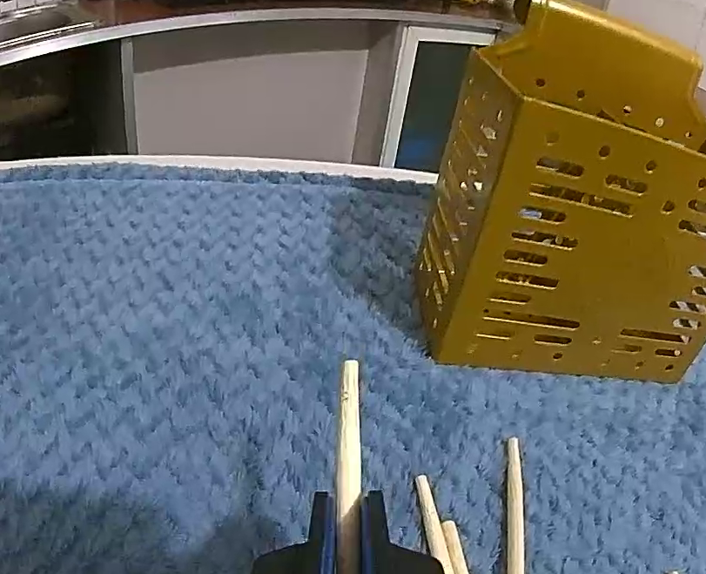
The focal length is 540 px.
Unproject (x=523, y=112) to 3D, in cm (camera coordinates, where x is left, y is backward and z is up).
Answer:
(-5.8, -17.3, 6.1)

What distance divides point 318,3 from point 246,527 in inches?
40.64

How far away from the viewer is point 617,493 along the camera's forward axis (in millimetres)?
201

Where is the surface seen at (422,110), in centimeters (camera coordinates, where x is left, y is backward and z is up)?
(-17.1, -128.8, 44.4)

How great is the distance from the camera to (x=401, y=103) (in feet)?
4.04

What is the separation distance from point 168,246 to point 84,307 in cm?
6.3

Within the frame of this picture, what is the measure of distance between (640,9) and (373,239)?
5.489 feet

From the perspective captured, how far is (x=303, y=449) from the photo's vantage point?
0.20 meters

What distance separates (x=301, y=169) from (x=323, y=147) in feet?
3.01

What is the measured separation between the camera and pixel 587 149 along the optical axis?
0.18 m

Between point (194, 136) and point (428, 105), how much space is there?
1.918 feet

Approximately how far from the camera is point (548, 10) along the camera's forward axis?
0.21 m

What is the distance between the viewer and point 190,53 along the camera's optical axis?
0.90m

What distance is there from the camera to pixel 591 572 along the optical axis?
0.17 metres

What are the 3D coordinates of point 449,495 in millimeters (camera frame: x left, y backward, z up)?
(-37, -191, -78)

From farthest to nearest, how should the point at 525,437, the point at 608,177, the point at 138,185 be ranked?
1. the point at 138,185
2. the point at 525,437
3. the point at 608,177

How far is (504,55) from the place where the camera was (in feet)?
0.75

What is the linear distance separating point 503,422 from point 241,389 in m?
0.11

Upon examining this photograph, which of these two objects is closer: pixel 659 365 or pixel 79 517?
pixel 79 517

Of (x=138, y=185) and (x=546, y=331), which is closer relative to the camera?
(x=546, y=331)

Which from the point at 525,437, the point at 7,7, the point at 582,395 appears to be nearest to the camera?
the point at 525,437

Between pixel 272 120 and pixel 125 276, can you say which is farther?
pixel 272 120

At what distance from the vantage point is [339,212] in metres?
0.34
